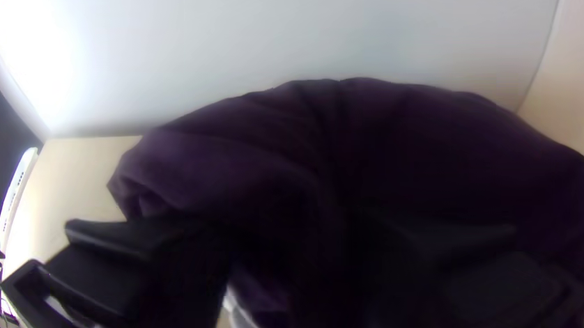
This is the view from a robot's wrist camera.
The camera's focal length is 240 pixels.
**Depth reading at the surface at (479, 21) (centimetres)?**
Approximately 24.6 cm.

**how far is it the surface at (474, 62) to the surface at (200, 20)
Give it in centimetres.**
Approximately 49.1 cm.

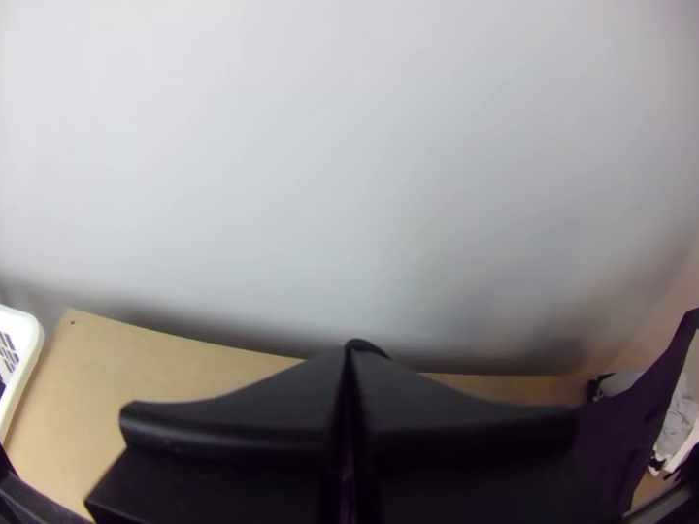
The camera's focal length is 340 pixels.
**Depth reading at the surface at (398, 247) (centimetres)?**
Approximately 50.2 cm.

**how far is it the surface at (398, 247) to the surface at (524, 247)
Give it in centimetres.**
Approximately 23.1 cm.

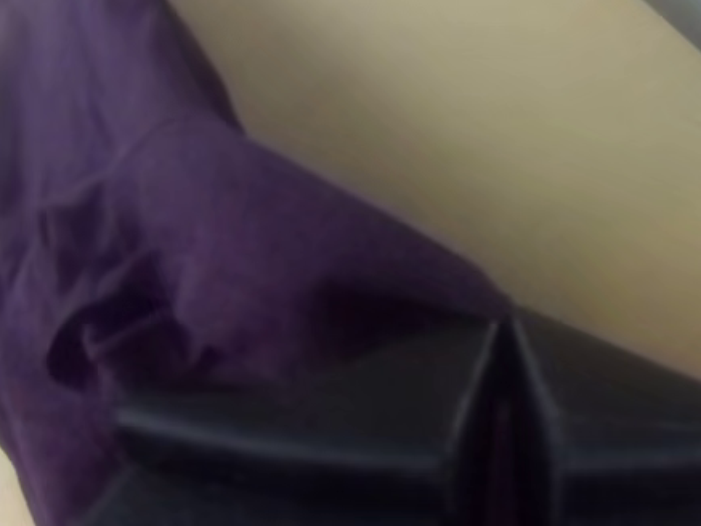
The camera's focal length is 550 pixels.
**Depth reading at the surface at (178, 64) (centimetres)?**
Approximately 22.0 cm.

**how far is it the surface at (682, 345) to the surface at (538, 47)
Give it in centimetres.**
Approximately 14.7 cm.

